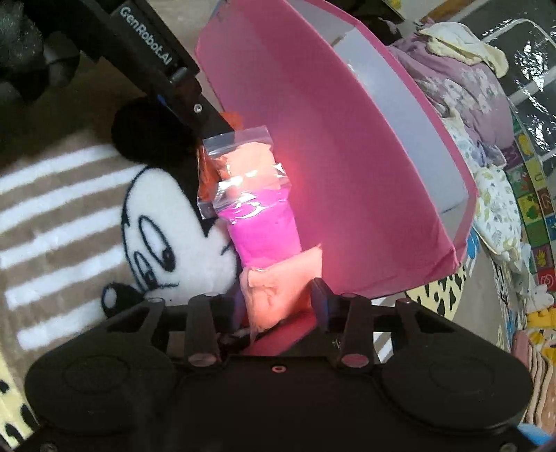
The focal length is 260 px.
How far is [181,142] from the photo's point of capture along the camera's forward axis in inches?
6.54

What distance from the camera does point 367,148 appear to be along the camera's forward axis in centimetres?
12.5

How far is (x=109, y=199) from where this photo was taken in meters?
0.126

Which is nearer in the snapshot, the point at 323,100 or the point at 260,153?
the point at 323,100

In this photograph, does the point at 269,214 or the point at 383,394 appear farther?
the point at 269,214

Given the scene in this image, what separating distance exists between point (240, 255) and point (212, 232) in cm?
2.4

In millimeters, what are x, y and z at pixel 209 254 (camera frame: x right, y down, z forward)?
(-42, 18, 151)

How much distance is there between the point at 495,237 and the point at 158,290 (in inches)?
30.70

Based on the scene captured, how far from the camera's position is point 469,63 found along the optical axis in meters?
0.737

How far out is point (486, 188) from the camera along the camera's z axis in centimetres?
60.8

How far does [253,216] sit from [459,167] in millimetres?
248

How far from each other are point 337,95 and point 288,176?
65 mm

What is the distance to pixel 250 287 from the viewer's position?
14.1 centimetres

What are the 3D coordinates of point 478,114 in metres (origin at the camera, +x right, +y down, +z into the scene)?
(0.851, -0.469, 0.782)

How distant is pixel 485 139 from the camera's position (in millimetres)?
830

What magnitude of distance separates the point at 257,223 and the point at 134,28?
11.9 cm

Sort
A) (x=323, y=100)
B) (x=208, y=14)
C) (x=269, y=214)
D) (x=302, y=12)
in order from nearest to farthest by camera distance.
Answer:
1. (x=323, y=100)
2. (x=269, y=214)
3. (x=302, y=12)
4. (x=208, y=14)

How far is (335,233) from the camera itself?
15.8 centimetres

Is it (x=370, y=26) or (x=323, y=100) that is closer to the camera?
(x=323, y=100)

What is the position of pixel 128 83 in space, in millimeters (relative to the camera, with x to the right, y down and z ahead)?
(-118, -111, 156)

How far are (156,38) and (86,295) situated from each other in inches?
4.88

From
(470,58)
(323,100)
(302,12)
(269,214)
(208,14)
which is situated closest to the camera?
(323,100)

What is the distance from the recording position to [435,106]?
2.755ft
